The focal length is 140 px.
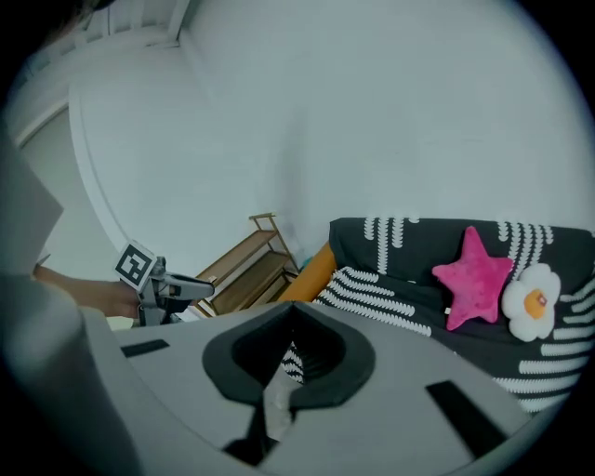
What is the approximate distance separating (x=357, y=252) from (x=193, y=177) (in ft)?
4.01

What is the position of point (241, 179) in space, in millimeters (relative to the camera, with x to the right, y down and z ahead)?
(-398, -394, 929)

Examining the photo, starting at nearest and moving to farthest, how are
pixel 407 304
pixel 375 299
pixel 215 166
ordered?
pixel 407 304 < pixel 375 299 < pixel 215 166

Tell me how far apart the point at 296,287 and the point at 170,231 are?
3.115 ft

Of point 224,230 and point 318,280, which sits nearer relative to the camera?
point 318,280

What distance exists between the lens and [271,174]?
749 mm

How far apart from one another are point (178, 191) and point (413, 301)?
1.49 metres

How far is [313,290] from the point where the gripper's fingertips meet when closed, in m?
0.61

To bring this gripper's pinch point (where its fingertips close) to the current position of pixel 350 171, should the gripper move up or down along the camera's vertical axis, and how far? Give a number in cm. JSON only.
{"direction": "up", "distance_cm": 30.6}

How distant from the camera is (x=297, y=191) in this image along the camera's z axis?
0.72 metres

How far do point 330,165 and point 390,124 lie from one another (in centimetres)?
27.0

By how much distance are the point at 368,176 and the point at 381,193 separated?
0.09m

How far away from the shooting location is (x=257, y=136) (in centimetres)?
61.6

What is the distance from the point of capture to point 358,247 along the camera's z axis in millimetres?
633

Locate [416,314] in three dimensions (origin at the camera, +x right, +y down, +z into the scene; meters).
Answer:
(0.436, 0.292, 0.382)

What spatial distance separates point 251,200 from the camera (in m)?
1.03

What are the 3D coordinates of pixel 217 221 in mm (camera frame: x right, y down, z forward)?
(-635, -106, 1028)

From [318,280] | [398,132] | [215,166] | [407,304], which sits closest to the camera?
[398,132]

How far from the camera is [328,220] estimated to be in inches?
28.65

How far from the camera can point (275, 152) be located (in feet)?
2.09

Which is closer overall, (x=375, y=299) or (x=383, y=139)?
(x=383, y=139)

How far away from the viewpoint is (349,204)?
60.7 cm

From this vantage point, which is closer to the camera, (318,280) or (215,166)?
(318,280)

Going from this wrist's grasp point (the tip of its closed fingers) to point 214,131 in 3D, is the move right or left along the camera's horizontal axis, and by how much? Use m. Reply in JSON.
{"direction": "left", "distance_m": 0.544}

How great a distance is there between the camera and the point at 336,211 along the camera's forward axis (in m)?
0.67

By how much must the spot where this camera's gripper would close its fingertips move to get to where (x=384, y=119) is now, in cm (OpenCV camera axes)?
(27.8, -41.1, 21.3)

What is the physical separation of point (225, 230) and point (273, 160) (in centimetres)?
70.7
